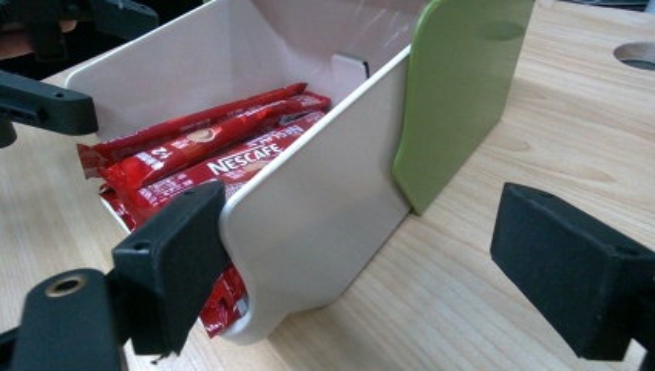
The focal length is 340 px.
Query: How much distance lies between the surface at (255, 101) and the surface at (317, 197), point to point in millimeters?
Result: 138 millimeters
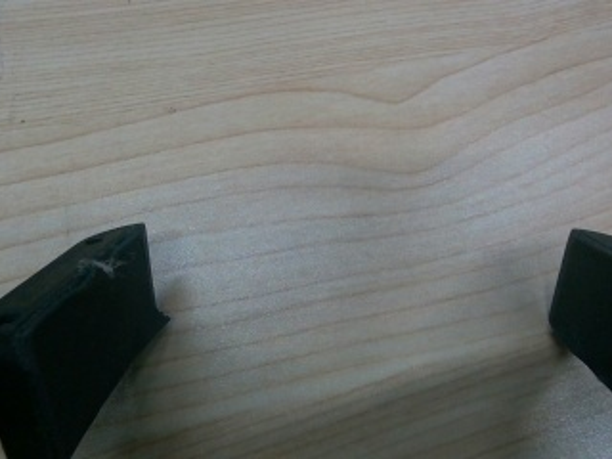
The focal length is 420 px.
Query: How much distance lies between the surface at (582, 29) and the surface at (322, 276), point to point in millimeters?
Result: 123 millimeters
